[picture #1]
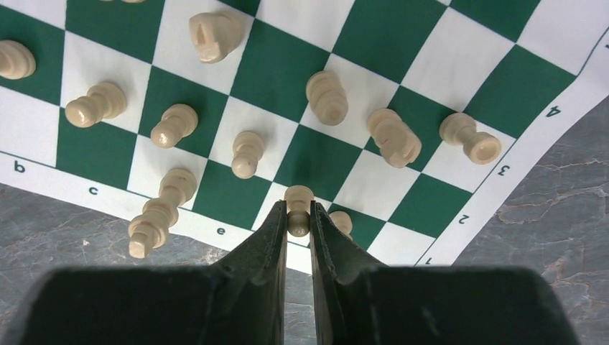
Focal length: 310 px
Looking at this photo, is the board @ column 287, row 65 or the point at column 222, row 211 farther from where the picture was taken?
The point at column 222, row 211.
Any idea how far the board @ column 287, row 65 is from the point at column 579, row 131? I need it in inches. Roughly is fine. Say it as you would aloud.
Six inches.
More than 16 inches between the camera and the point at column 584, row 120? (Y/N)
N.
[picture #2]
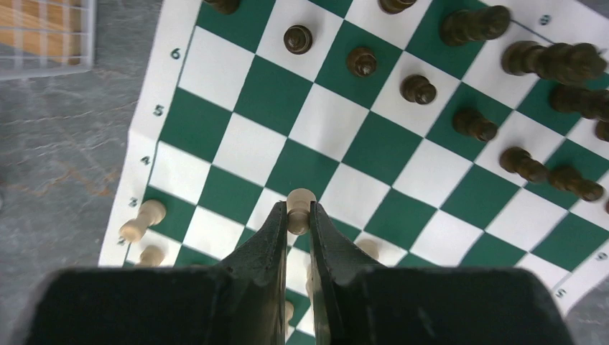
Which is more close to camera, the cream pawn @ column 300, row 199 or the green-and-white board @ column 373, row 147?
The cream pawn.
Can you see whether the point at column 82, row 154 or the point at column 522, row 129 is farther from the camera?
The point at column 82, row 154.
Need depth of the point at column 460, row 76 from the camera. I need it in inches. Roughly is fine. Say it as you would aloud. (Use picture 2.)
Seven inches.
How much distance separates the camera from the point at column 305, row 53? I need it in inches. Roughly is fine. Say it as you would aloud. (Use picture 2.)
Seven inches.
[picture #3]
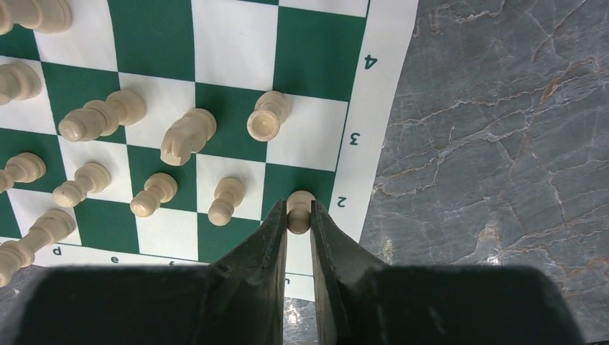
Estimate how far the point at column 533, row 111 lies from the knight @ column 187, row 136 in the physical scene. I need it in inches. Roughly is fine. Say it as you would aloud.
Six inches.
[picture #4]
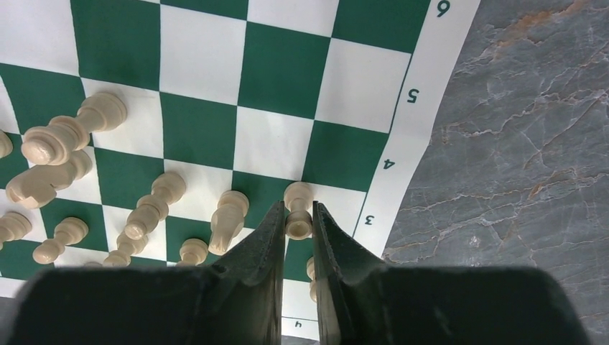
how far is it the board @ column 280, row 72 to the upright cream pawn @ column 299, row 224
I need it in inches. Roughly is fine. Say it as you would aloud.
Three inches.
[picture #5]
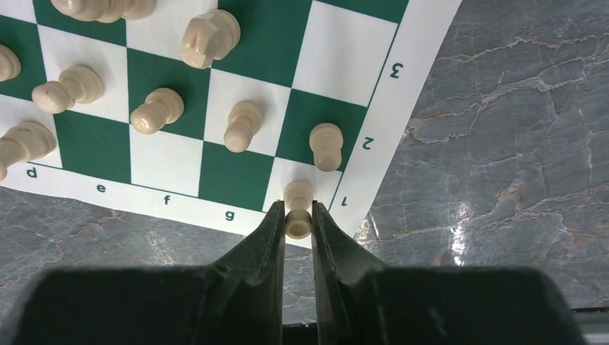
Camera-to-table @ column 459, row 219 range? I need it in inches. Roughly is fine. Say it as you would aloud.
Seven inches.
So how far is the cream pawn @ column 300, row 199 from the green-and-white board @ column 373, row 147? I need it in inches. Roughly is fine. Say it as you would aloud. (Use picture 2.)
Three inches.
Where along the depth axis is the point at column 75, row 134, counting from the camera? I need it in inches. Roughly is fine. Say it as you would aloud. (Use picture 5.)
Six inches.
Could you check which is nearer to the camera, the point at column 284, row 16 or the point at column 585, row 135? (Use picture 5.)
The point at column 284, row 16.
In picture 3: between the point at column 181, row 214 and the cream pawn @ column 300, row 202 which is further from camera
The point at column 181, row 214.
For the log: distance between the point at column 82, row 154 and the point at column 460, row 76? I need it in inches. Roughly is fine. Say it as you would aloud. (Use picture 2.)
Ten inches.
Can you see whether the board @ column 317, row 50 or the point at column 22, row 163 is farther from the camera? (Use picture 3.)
The point at column 22, row 163.
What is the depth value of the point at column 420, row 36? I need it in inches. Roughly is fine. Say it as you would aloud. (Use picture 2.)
Seven inches.
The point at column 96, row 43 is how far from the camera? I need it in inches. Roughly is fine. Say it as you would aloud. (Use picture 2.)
Seven inches.
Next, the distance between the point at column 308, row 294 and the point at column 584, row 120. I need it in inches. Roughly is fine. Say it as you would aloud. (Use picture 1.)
Eight inches.
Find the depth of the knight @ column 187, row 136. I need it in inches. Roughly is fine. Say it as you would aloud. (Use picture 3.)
Five inches.
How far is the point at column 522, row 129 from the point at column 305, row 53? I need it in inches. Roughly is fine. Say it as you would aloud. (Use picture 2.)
Five inches.
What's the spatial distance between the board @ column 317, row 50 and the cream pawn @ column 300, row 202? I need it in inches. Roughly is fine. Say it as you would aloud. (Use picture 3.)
Three inches.
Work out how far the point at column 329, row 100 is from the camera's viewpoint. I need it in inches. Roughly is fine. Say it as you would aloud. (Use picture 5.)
Six inches.
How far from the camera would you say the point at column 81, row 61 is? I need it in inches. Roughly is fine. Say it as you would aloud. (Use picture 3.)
Six inches.
